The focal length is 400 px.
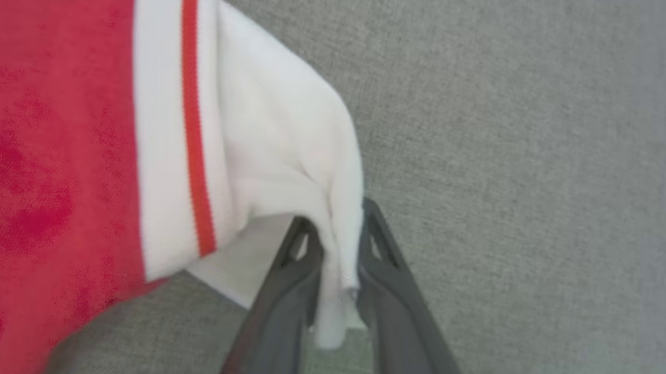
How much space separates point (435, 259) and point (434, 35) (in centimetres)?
8.7

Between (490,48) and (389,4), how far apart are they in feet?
0.161

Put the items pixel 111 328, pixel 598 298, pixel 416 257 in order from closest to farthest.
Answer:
pixel 111 328, pixel 416 257, pixel 598 298

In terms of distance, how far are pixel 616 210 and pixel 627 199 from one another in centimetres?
1.0

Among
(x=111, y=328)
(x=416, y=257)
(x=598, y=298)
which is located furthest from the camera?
(x=598, y=298)

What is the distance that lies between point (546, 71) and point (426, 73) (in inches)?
2.61

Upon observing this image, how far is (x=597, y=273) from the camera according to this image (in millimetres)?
172

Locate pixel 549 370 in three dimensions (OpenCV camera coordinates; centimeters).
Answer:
(8.9, 7.5, 15.8)

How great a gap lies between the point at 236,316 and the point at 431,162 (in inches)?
3.40

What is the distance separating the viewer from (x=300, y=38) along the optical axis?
133 millimetres

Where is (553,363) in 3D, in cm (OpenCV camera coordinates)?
(9.1, 7.3, 15.9)

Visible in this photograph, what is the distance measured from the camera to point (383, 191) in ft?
0.451

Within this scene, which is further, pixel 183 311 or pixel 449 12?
pixel 449 12

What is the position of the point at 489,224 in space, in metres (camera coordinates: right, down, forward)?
(0.061, 0.015, 0.153)

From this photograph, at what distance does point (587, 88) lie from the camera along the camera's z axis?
0.184 meters

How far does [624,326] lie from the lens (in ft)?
0.580

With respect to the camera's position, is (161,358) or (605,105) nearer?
(161,358)

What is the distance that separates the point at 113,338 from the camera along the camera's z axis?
10.6cm

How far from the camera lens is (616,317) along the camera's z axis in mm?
175

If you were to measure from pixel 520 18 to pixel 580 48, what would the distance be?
38mm

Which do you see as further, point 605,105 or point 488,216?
point 605,105

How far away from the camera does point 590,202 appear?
17.5 centimetres

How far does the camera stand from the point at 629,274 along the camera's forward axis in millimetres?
181
